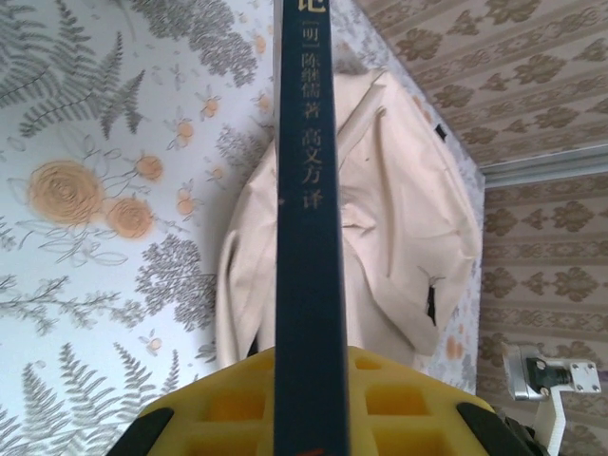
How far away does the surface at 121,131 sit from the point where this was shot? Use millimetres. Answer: 253 millimetres
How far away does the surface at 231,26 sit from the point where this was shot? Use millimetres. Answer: 331 millimetres
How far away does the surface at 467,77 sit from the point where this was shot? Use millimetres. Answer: 625 millimetres
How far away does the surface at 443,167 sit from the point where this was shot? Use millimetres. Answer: 488 millimetres
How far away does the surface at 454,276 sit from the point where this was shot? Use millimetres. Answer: 505 millimetres
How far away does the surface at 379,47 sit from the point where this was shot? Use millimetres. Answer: 529 millimetres
